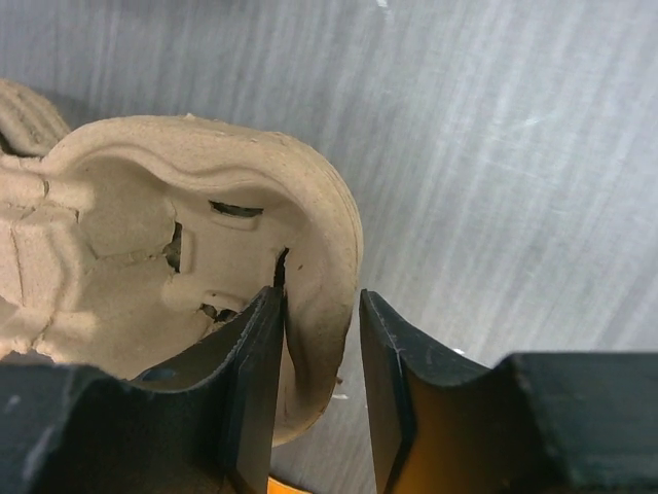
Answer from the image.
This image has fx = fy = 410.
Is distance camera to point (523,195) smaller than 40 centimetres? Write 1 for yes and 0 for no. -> 1
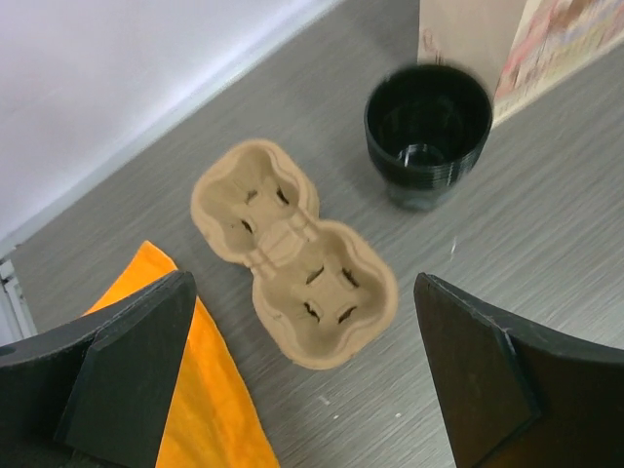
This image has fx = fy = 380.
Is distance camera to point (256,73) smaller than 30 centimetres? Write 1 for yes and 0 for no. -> 0
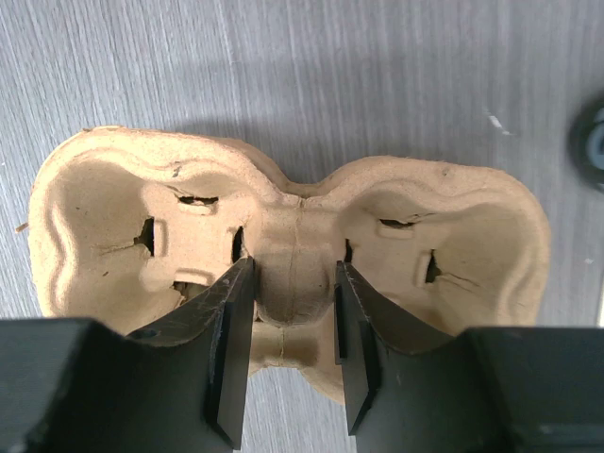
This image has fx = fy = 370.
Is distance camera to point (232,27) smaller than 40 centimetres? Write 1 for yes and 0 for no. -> 1
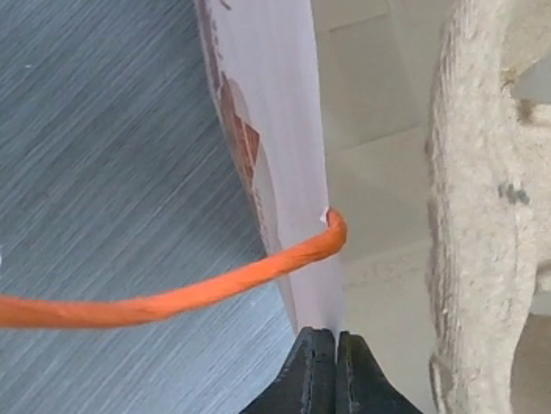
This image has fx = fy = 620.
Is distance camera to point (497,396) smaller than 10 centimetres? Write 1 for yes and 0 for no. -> 1
